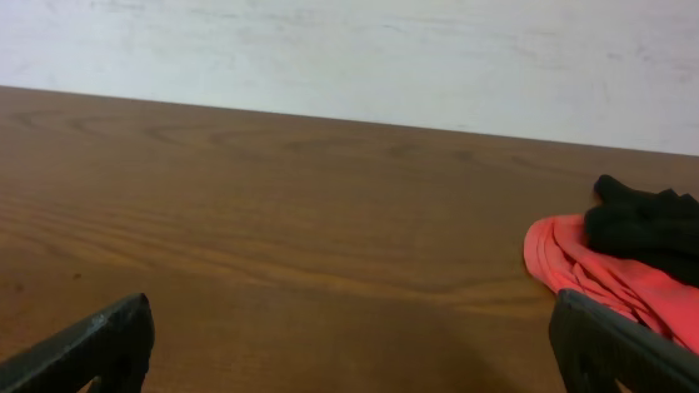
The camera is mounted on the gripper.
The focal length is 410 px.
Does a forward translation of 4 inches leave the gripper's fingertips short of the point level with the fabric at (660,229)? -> yes
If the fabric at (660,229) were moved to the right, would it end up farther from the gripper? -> yes
